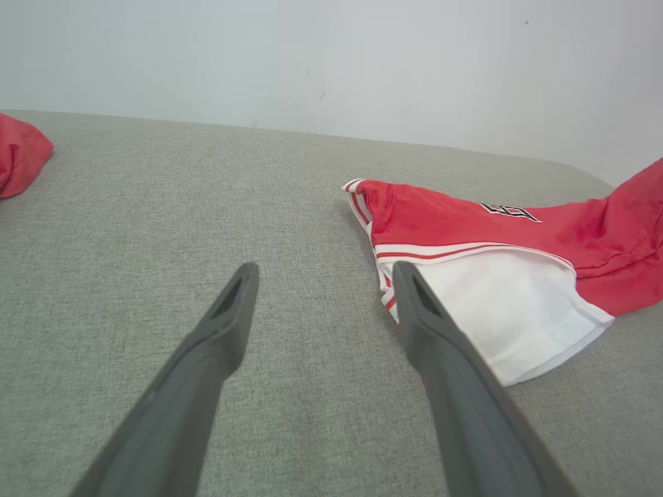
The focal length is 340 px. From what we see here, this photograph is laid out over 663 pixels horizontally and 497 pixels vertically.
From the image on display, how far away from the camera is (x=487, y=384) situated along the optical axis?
2.62 inches

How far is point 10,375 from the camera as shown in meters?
0.14

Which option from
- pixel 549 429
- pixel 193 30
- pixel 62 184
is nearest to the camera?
pixel 549 429

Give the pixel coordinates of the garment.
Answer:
[542, 234]

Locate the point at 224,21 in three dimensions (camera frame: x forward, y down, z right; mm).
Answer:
(524, -354, -165)

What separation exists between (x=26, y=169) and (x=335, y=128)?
1.723 ft

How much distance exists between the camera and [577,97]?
751 millimetres

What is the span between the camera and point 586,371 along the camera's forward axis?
22.3 cm

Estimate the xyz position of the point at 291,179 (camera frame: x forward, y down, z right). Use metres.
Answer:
(0.313, -0.063, -0.037)

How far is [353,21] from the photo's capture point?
56.8 cm

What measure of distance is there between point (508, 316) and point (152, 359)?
0.21 metres

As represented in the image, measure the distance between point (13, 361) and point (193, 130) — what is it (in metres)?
0.29

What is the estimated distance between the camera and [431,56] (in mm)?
632

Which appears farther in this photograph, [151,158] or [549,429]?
[151,158]

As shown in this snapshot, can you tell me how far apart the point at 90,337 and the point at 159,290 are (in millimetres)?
41

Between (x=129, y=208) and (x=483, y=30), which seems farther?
(x=483, y=30)

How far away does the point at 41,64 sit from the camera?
493 mm

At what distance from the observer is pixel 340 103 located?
0.64 metres
